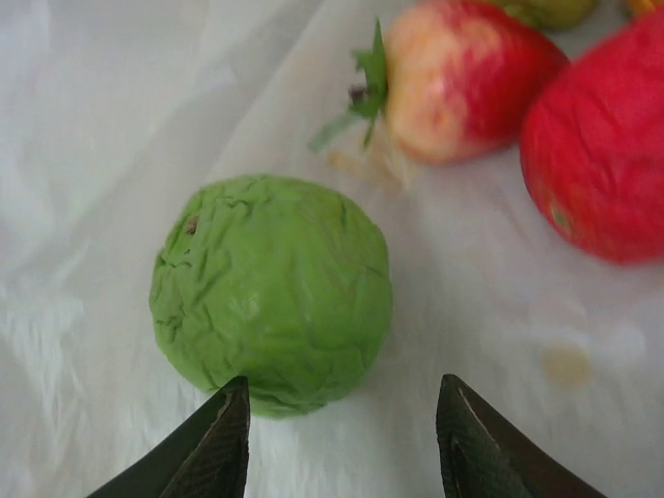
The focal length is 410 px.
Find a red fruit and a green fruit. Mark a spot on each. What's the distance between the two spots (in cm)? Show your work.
Red fruit: pixel (602, 157), depth ≈ 9.4 cm
Green fruit: pixel (272, 292), depth ≈ 9.7 cm
Offset across the image ≈ 8.4 cm
Depth offset = 9.7 − 9.4 = 0.3 cm
Total distance = √(offset across the image² + depth offset²) = √(8.4² + 0.3²) = 8.4 cm
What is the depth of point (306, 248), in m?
0.10
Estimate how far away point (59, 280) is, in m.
0.21
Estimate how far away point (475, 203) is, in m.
0.15
